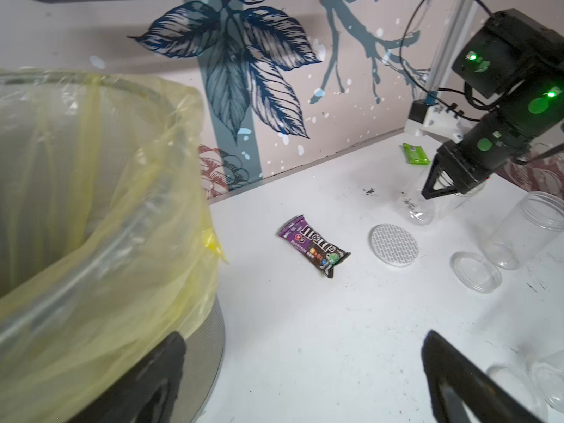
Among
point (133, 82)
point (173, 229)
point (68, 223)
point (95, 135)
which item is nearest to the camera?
point (173, 229)

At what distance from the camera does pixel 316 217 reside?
0.480 meters

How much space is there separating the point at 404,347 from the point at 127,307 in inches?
13.69

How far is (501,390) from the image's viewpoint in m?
0.062

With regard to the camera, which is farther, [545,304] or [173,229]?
[545,304]

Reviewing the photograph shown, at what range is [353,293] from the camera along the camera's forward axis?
14.67 inches

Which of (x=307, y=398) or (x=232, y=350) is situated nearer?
(x=307, y=398)

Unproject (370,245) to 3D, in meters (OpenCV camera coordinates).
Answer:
(0.167, 0.060, 0.432)

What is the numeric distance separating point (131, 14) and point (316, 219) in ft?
1.331

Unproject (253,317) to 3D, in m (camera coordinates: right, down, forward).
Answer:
(-0.040, 0.145, 0.355)

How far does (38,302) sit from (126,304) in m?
0.026

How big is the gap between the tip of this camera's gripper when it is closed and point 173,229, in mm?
73

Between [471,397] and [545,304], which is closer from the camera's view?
[471,397]

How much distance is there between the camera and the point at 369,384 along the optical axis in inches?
11.59

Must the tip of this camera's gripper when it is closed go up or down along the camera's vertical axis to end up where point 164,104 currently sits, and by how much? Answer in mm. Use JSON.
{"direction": "up", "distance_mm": 119}

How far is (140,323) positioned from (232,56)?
16.93 inches

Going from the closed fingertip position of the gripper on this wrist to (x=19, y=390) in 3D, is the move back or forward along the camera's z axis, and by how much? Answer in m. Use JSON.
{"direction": "back", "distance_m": 0.018}

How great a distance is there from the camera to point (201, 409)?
283 mm

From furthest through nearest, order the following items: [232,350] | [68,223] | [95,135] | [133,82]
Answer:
[232,350], [68,223], [95,135], [133,82]

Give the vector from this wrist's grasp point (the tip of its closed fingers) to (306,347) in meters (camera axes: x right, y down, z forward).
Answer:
(0.027, 0.125, 0.229)

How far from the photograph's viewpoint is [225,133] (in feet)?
1.616

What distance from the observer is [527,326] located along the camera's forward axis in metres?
0.328

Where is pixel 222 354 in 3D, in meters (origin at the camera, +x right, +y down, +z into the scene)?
(-0.076, 0.176, 0.323)

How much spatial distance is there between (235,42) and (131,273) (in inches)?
16.80

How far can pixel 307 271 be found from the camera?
40.0 cm

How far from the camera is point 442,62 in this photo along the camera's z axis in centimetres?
63.3

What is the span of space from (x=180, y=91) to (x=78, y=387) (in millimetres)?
163
